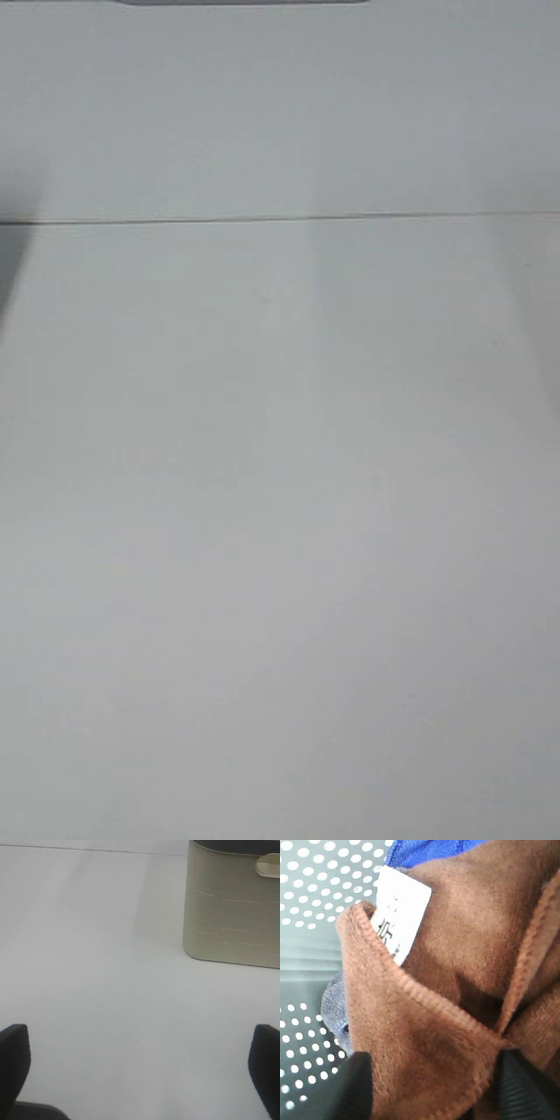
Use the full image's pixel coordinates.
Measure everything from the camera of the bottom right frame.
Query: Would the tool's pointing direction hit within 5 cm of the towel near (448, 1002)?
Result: yes
